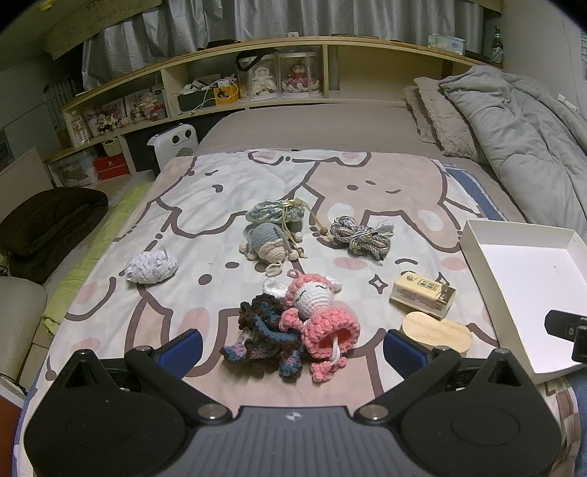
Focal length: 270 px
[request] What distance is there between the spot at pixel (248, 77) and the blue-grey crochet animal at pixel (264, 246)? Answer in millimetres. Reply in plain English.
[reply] The actual distance between the spot at pixel (248, 77) and the blue-grey crochet animal at pixel (264, 246) is close to 1022 millimetres.
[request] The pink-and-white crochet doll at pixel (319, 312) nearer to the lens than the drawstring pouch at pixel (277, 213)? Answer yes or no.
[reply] yes
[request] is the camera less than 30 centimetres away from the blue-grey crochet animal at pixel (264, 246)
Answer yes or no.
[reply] no
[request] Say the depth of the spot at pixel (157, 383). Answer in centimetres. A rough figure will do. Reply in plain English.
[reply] The spot at pixel (157, 383) appears at a camera distance of 7 centimetres.
